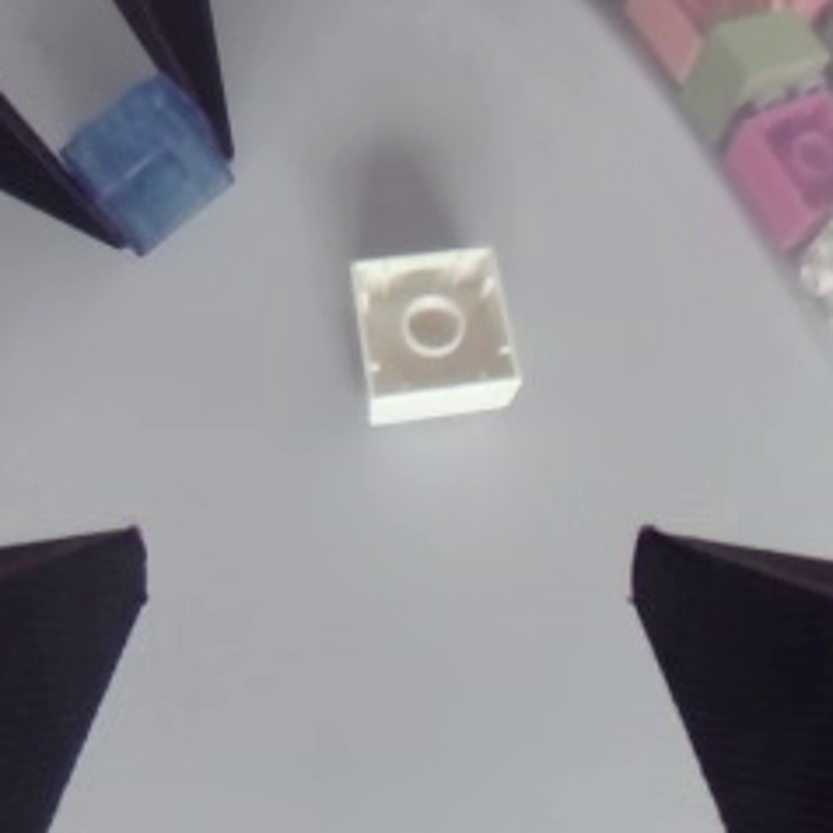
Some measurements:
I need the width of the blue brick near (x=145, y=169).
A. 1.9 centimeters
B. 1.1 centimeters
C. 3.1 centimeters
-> C.
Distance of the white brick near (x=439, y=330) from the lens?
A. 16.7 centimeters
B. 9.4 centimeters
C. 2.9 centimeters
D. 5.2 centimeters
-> A.
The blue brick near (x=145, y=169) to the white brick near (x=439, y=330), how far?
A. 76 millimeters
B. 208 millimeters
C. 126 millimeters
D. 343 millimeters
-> A.
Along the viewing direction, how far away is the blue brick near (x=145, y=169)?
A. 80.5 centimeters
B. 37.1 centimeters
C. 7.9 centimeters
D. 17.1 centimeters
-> D.
